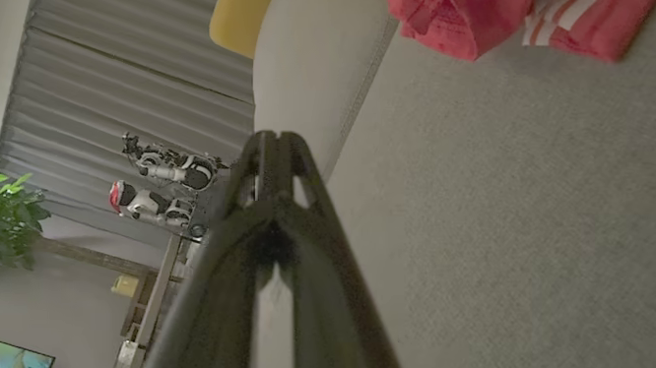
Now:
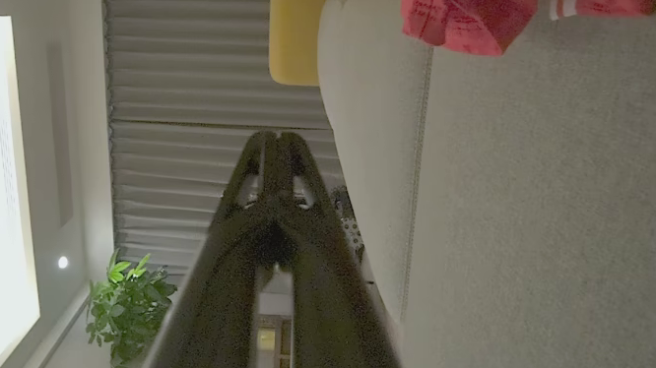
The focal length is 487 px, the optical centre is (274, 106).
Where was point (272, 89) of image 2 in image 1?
[203, 46]
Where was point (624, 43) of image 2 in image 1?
[583, 82]
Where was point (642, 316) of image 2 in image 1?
[526, 320]
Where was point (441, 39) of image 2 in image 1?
[424, 30]
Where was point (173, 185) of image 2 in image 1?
[76, 112]
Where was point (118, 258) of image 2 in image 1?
out of view
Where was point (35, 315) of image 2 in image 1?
out of view
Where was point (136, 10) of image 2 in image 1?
out of view
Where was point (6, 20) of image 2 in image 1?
out of view
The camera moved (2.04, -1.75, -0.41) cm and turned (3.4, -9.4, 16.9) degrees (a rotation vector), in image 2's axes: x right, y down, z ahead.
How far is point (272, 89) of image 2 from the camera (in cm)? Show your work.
Same point in image 1: (203, 46)
Lens distortion: small
Without the rotation = (203, 46) rotated by (-3.4, 9.4, -16.9) degrees = (273, 87)
Parallax in y = 87 − 89 = -2 px, too small to triangulate
Depth by eye ≈ 397.2 cm
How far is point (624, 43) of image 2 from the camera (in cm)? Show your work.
Same point in image 1: (583, 82)
Lens distortion: small
Without the rotation = (583, 82) rotated by (-3.4, 9.4, -16.9) degrees = (686, -3)
Parallax in x = 686 − 624 = 62 px
Pixels from centre = 686 − 274 = 412 px
Depth = (focal length × move right − pixels from centre × move ahead) / parallax = (487 × 2.04 − 412 × (-0.41)) / 62 = (993.48 − (-168.92)) / 62 = 1162.4 / 62 = 18.7 cm
